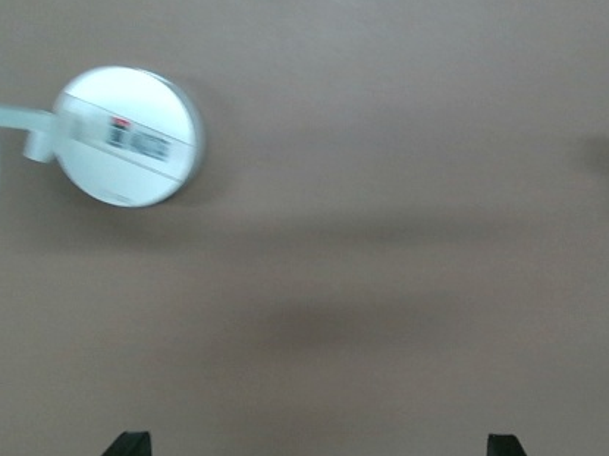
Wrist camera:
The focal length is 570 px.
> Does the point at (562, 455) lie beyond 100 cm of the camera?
no
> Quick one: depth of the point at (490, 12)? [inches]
about 19.1 in
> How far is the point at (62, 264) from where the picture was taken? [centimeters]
about 56.1 cm
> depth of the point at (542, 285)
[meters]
about 0.535 m
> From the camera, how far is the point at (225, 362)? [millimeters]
about 572 mm
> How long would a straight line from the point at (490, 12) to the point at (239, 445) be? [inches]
about 19.1 in
